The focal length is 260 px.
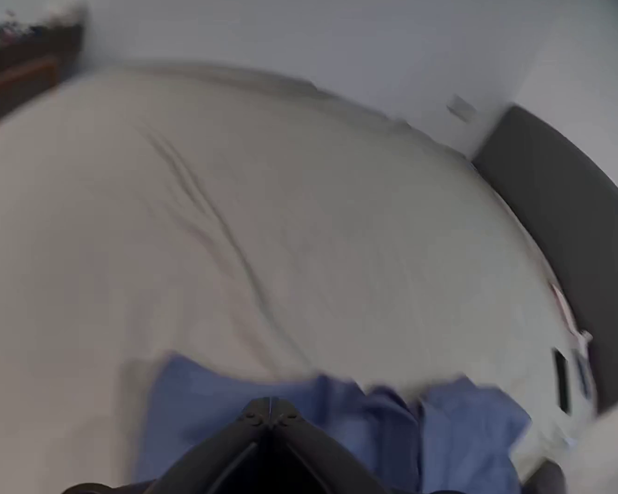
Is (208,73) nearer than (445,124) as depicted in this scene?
Yes

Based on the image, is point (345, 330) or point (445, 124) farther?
point (445, 124)

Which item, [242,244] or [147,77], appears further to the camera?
[147,77]

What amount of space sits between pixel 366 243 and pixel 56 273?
0.349m

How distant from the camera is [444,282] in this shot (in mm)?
347

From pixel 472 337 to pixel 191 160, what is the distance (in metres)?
0.457

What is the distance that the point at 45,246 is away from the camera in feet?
0.586

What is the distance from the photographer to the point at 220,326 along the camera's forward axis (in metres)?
0.195

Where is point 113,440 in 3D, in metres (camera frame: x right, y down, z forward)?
(-0.126, 0.124, 0.106)

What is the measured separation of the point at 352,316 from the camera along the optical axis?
0.814 ft

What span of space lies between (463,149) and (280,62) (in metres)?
1.132

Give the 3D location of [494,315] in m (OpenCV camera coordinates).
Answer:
(0.299, 0.094, 0.349)

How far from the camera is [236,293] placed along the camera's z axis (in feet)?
0.726

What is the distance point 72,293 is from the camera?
0.162 meters

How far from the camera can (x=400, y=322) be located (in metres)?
0.266

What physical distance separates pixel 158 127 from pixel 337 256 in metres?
0.397

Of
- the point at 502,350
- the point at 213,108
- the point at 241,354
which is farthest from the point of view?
the point at 213,108

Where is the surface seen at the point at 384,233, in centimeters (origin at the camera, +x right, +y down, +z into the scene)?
(10.8, -2.0, 37.0)

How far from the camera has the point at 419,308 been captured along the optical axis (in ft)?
0.957

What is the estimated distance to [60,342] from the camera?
0.430 ft

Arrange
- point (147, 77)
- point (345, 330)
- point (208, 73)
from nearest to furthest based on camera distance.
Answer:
1. point (345, 330)
2. point (147, 77)
3. point (208, 73)

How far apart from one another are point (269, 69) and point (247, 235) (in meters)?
1.154

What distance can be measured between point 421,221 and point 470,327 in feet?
0.669
